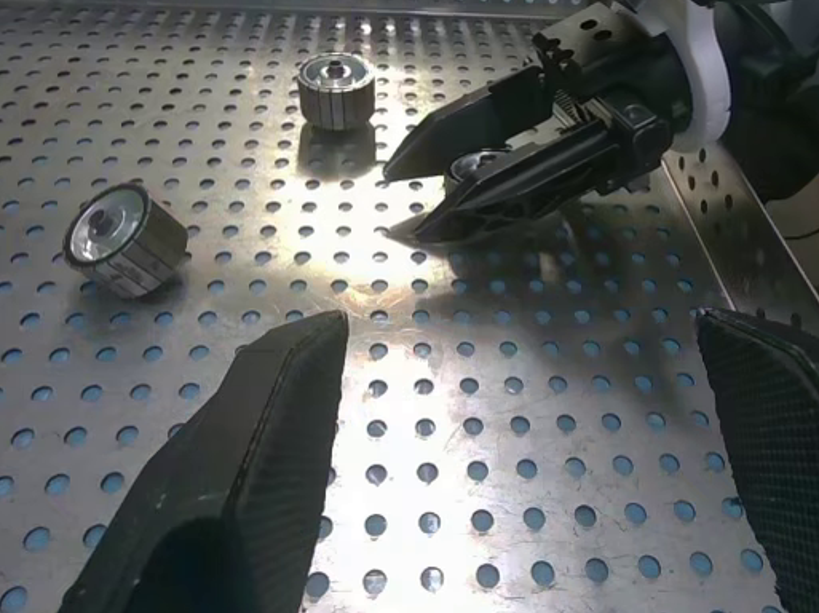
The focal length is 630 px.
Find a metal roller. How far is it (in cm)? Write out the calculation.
Position in the image: (334, 80)
Opposite edges: (336, 53), (336, 130)
Size in the image = 130 - 53 = 77 px
True size ≈ 3.6 cm
Depth = focal length × true size / size in the image = 630 × 3.6 / 77 = 29.5 cm
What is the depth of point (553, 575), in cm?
16.8
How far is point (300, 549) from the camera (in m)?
0.078
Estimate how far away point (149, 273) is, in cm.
21.6
